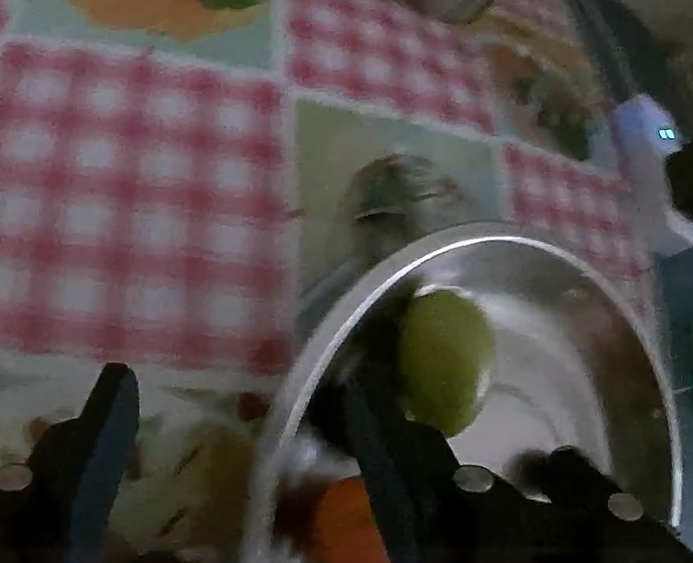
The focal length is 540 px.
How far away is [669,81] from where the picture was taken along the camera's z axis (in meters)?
0.473

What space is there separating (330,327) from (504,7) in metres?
0.299

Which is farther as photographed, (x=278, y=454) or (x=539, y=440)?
(x=539, y=440)

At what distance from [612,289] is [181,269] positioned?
0.650 feet

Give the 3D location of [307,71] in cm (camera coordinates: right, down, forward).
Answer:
(-1.5, -9.4, 22.8)

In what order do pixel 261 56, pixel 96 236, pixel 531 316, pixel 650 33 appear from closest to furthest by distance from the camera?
pixel 96 236 < pixel 261 56 < pixel 531 316 < pixel 650 33

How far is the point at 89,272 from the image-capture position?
161mm

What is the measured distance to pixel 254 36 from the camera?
220 millimetres

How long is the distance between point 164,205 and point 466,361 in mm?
119

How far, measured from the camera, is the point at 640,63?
17.30 inches

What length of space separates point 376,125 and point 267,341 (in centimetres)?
11.3

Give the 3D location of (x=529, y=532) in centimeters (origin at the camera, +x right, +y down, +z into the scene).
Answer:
(3.0, 3.9, 7.3)

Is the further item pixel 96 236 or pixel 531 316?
pixel 531 316

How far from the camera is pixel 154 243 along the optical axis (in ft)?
0.572

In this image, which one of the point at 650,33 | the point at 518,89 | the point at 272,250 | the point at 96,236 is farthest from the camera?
the point at 650,33

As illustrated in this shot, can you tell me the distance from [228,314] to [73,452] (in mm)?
108

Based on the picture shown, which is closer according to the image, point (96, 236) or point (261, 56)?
point (96, 236)

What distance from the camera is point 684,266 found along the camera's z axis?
356mm

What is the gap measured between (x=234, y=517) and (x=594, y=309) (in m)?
0.186

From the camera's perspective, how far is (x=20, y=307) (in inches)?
5.77

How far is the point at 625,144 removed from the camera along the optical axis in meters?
0.350

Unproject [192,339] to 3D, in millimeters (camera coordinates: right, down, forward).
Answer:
(-51, 20, 172)

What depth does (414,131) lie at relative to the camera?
248 mm
